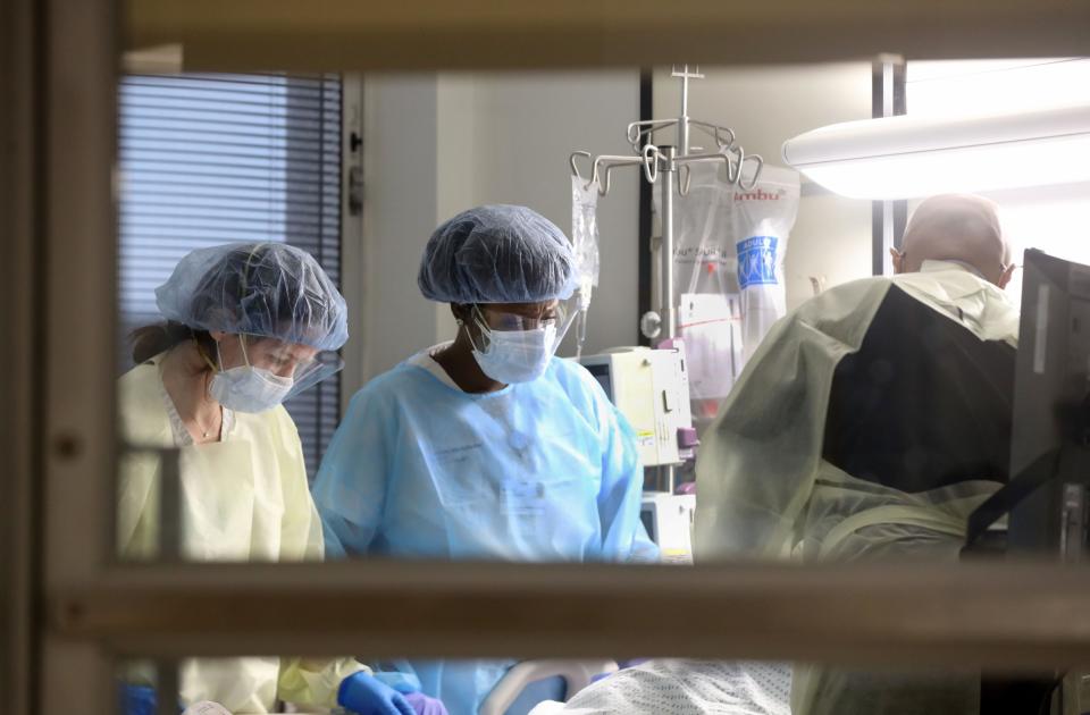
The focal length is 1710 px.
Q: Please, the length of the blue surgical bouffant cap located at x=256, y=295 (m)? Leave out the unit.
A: 0.28
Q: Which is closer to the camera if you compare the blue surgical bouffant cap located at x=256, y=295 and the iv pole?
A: blue surgical bouffant cap
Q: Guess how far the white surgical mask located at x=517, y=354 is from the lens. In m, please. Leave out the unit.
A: 2.75
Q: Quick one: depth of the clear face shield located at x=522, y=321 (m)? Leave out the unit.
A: 2.79
